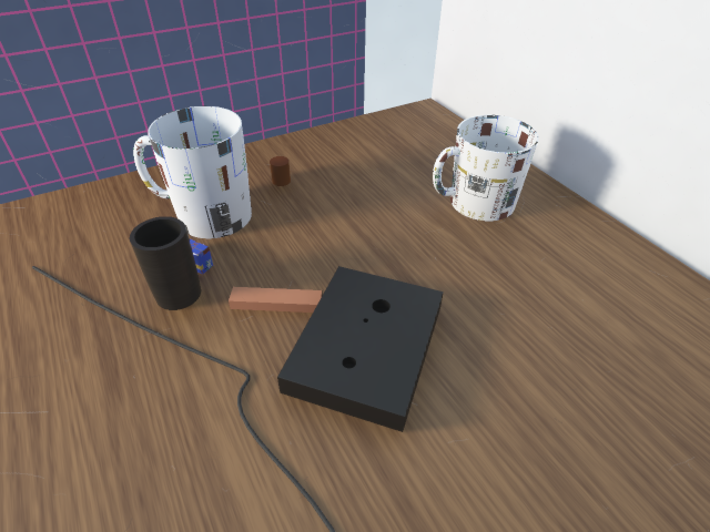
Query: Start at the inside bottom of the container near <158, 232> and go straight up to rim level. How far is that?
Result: 0.074 metres
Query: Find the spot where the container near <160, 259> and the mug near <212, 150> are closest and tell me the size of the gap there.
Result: 0.060 metres
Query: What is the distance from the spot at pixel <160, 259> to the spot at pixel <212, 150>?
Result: 0.127 metres
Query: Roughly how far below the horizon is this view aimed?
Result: 43°
